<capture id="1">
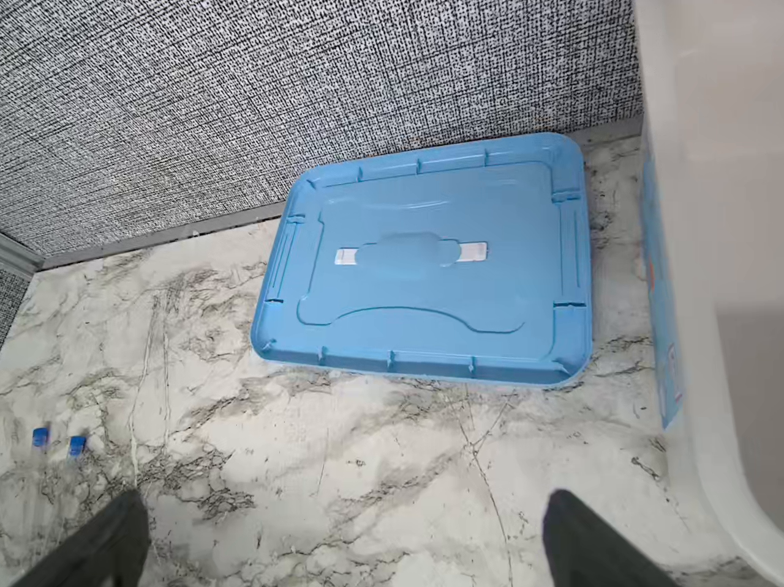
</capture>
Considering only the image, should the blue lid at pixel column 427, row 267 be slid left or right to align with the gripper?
left
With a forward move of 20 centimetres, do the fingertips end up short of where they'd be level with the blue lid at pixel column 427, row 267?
yes
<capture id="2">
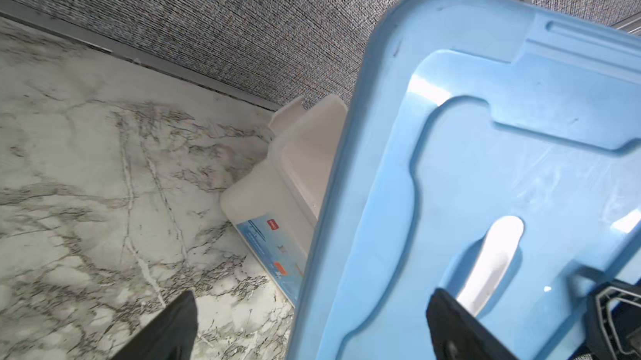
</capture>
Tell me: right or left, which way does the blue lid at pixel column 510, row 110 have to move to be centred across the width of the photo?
left
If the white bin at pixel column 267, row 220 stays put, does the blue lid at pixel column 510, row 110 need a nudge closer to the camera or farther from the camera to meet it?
farther
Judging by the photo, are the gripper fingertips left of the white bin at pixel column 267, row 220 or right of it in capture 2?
right
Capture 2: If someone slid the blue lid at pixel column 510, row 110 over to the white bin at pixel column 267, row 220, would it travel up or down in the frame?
down
